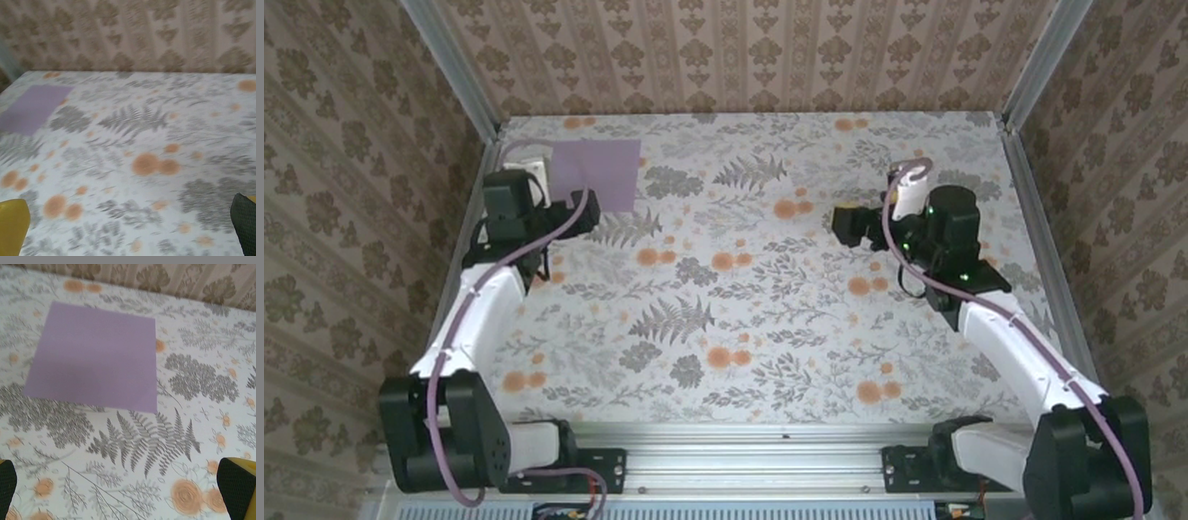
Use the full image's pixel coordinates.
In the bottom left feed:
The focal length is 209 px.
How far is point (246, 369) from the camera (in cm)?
37.1
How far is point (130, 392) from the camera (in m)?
0.32
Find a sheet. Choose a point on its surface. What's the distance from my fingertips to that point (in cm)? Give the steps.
Where the fingertips would meet: pixel (115, 468), depth ≈ 9.4 cm
Sheet: pixel (94, 355), depth ≈ 34.1 cm
Ahead = object depth - fingertip depth = 34.1 - 9.4 = 24.7 cm
Right of the fingertips ≈ -3.1 cm
Down from the fingertips ≈ -9.6 cm
Straight-line distance = √(ahead² + right² + down²) = √(24.7² + (-3.1)² + (-9.6)²) = 26.7 cm
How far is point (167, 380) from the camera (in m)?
0.34
